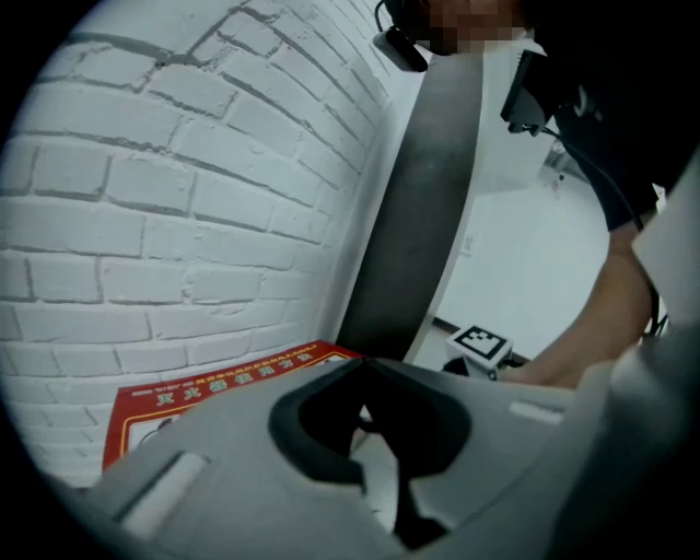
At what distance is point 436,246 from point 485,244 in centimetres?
301.6

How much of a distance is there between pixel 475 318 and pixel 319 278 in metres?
3.104

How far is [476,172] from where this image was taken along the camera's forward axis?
32.7 centimetres

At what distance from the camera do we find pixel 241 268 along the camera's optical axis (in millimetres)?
233

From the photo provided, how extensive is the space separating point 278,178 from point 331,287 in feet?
0.895

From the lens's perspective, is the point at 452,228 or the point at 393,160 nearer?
the point at 452,228

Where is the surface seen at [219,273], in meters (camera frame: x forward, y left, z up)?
(0.207, 0.201, 0.006)

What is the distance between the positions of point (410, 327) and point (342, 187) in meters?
0.348

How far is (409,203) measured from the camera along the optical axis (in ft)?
1.198

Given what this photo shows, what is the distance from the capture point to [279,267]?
11.38 inches

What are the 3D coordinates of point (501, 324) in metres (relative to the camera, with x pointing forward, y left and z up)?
(2.200, -2.508, -0.787)

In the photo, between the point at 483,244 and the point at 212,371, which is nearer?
the point at 212,371

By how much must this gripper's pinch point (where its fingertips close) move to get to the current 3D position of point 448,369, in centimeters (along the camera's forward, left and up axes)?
(4.7, -9.9, -4.9)

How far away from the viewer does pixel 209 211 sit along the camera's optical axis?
0.551 ft

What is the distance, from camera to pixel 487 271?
239.7 centimetres

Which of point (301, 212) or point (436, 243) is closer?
point (301, 212)

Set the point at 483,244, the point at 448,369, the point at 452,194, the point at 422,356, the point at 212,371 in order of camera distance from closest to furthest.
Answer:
the point at 448,369, the point at 212,371, the point at 452,194, the point at 422,356, the point at 483,244

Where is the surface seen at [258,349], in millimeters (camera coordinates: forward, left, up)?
(308, 203, -153)

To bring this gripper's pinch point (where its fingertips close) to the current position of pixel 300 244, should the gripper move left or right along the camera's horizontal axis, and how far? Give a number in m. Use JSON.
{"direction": "left", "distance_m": 0.111}

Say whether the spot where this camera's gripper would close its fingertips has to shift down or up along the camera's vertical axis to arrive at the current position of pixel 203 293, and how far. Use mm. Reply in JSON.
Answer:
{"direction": "up", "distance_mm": 30}

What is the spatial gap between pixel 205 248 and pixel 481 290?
3311 millimetres

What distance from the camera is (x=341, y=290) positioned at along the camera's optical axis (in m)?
0.435

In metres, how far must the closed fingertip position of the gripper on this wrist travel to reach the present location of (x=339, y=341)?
0.383

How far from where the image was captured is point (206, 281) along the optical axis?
0.636 feet

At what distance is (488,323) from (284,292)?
325.8 centimetres

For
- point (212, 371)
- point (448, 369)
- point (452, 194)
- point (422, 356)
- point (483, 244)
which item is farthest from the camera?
point (483, 244)

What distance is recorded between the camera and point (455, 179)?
0.306 m
